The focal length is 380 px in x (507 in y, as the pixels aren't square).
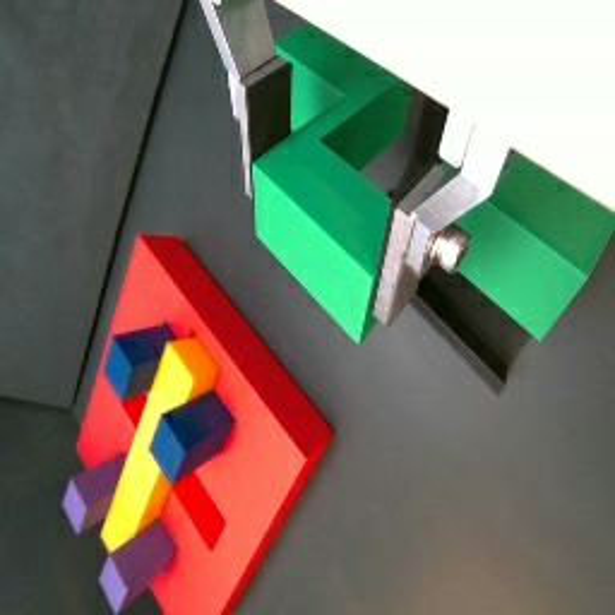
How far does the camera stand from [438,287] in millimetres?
274

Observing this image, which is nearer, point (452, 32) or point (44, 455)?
point (452, 32)

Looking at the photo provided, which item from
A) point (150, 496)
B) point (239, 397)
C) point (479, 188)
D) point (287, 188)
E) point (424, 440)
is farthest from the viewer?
point (150, 496)

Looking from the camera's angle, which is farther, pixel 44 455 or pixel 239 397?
pixel 44 455

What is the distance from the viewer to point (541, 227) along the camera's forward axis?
145 mm

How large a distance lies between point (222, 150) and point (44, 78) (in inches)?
7.53

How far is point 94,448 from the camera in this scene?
433 mm

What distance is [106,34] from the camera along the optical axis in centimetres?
37.6

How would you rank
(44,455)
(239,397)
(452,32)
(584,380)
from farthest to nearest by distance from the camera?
1. (44,455)
2. (239,397)
3. (584,380)
4. (452,32)

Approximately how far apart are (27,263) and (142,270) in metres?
0.193

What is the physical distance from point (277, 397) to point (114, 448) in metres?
0.217

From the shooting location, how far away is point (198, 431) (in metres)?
0.292

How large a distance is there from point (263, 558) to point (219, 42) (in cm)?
35.9

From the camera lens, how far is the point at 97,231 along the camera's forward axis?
0.452m

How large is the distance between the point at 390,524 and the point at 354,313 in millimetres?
222

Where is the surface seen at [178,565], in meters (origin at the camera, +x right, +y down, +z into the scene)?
(-0.121, 0.192, 0.373)

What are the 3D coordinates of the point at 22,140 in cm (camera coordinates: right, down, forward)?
(-29.6, -13.6, 39.8)

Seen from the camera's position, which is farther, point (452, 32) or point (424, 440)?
point (424, 440)

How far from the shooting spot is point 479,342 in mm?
252

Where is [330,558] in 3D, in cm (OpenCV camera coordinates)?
(2.8, 17.2, 34.5)

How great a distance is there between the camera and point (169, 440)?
11.14 inches

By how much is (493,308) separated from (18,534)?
0.535 m

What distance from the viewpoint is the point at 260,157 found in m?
0.157
